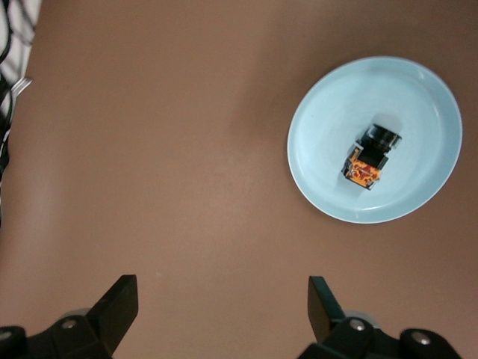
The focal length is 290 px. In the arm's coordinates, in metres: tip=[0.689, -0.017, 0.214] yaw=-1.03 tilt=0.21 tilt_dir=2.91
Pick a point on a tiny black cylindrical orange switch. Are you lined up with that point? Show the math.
Tiny black cylindrical orange switch: pixel (371, 155)
Where the gripper would land: (257, 192)
Error right in the picture ≈ 0.127 m
Error up in the picture ≈ 0.052 m
Picture right, in the arm's axes = (cos(yaw), sin(yaw)) = (cos(-1.03), sin(-1.03)) = (0.515, -0.857)
Picture up, in the arm's axes = (-sin(yaw), cos(yaw)) = (0.857, 0.515)
Move = error right * picture right + error up * picture up = 0.127 * (0.515, -0.857) + 0.052 * (0.857, 0.515) = (0.110, -0.082) m
Goal = tip + move = (0.689, -0.017) + (0.110, -0.082) = (0.799, -0.099) m
Distance to move = sqrt(0.110^2 + (-0.082)^2) = 0.137 m
Lined up (within 0.02 m)? 0.137 >= 0.02, so no
